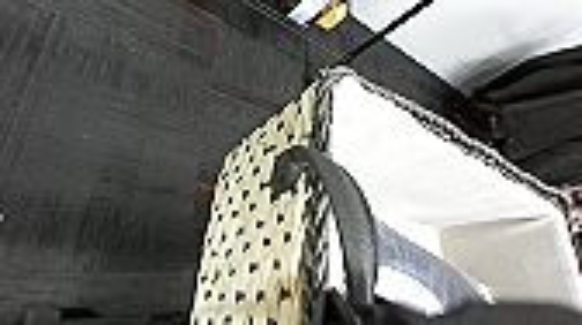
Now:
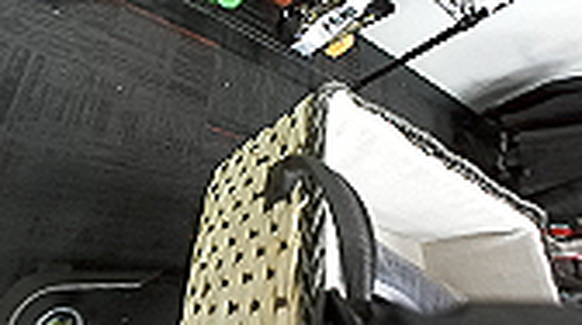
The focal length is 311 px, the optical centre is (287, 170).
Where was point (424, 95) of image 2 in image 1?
[416, 77]
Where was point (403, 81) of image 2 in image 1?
[395, 63]
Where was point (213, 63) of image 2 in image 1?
[216, 35]
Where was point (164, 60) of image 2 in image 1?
[172, 29]
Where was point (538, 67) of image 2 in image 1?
[520, 47]
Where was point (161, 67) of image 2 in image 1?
[168, 35]
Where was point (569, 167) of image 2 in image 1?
[549, 134]
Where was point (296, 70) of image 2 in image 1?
[292, 46]
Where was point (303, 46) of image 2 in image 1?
[298, 15]
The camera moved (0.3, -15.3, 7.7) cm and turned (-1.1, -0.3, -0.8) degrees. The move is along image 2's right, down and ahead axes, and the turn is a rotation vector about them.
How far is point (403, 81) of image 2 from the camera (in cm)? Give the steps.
Match in image 1: (395, 63)
Lens distortion: small
Corrected for the turn = (395, 63) rotated by (1.1, 0.3, 0.8) degrees = (399, 58)
Shift in y = 58 - 81 = -23 px
Pixels from centre = 58 - 170 = -112 px
Depth = (focal length * move down - pixels from centre * move ahead) / shift = (311 * (-15.3) - (-112) * 7.7) / (-23) = (-4758.3 - (-862.4)) / (-23) = -3895.9 / (-23) = 169.4 cm
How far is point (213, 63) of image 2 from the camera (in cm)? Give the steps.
Match in image 1: (216, 35)
Lens distortion: small
Corrected for the turn = (216, 35) rotated by (1.1, 0.3, 0.8) degrees = (219, 27)
Shift in y = 27 - 63 = -36 px
Pixels from centre = 27 - 170 = -143 px
Depth = (focal length * move down - pixels from centre * move ahead) / shift = (311 * (-15.3) - (-143) * 7.7) / (-36) = (-4758.3 - (-1101.1)) / (-36) = -3657.2 / (-36) = 101.6 cm
